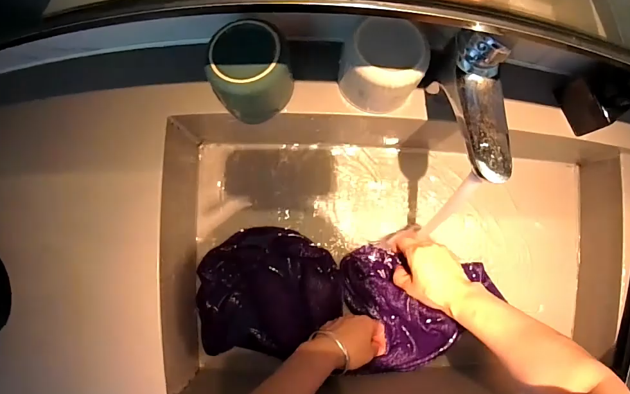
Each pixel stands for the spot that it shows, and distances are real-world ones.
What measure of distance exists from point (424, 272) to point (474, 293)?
67 millimetres

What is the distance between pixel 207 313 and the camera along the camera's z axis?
1.669 ft

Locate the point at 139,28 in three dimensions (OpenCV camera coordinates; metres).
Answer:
(-0.190, -0.183, 0.368)

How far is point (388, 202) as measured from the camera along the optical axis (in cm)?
54.5

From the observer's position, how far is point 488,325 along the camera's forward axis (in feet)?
1.283

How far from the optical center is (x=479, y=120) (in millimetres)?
312

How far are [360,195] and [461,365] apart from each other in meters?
0.289

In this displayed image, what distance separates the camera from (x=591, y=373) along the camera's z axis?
0.902ft

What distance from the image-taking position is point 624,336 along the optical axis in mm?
401

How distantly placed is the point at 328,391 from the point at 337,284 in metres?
0.145

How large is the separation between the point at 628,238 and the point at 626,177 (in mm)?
90

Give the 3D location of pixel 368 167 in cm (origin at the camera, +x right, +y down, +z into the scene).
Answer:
(7.4, -4.1, 54.8)

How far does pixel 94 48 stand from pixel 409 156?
1.442ft

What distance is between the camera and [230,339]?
0.505 meters

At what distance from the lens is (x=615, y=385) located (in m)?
0.251

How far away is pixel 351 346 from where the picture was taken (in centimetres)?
42.6

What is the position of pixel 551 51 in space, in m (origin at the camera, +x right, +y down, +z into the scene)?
(0.293, -0.188, 0.407)
